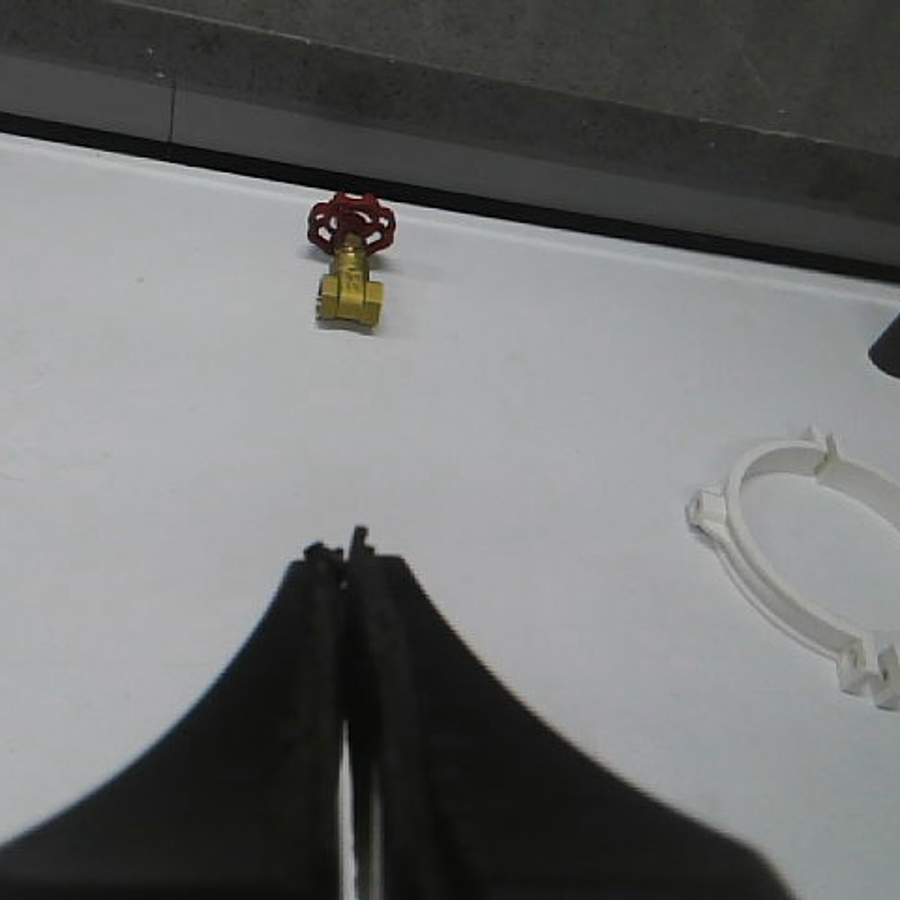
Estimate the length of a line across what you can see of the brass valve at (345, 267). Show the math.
Actual size: about 7.3 cm
Edge pixels: (337, 320), (356, 196)
Apparent size = sqrt((356 - 337)^2 + (320 - 196)^2) = 125 px
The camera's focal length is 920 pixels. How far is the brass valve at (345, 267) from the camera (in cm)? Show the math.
Distance = focal length * actual size / apparent size = 920 * 7.3 / 125 = 53.7 cm
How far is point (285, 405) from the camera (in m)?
0.463
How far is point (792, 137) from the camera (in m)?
0.557
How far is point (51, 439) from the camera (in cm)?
42.0
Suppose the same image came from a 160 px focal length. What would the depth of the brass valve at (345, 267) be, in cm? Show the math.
Distance = focal length * actual size / apparent size = 160 * 7.3 / 125 = 9.3 cm
